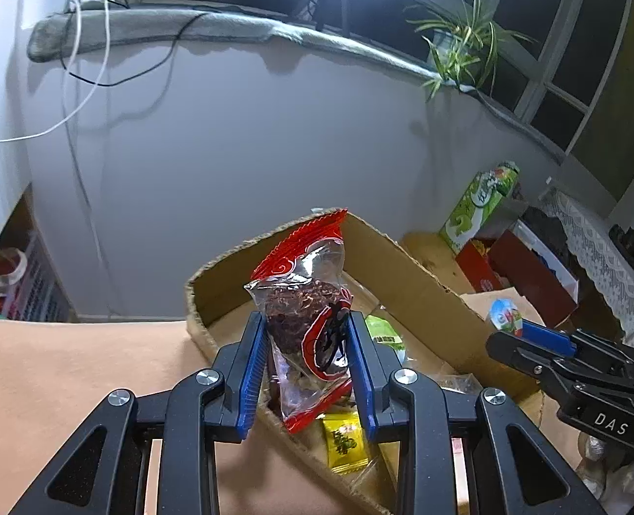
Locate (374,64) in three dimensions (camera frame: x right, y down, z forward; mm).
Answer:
(107, -350, 456)

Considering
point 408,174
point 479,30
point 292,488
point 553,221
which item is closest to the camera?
point 292,488

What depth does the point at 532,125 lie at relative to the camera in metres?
1.523

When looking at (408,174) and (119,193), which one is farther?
(408,174)

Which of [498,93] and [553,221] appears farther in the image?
[498,93]

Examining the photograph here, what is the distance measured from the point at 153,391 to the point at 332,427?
12.2cm

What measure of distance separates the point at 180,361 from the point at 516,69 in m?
2.116

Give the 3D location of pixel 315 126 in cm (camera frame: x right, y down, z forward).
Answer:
(-0.3, -24.5, 52.5)

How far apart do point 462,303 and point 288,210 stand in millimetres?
486

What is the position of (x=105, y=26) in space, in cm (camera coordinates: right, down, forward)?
(-31.6, -34.3, 25.7)

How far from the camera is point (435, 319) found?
0.815 ft

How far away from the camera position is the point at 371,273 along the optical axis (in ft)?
0.902

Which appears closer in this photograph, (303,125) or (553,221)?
(303,125)

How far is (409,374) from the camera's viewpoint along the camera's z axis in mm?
77

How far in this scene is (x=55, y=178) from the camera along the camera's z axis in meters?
0.405

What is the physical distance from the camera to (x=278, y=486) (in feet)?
0.491

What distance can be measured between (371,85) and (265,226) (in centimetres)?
38.0

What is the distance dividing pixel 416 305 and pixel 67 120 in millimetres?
598

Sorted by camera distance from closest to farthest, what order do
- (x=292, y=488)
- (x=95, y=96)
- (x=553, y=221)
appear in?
(x=292, y=488) < (x=95, y=96) < (x=553, y=221)

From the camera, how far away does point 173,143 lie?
462 mm

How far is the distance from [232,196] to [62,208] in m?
0.387

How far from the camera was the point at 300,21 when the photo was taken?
42.4 cm

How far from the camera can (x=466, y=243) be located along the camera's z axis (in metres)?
0.794
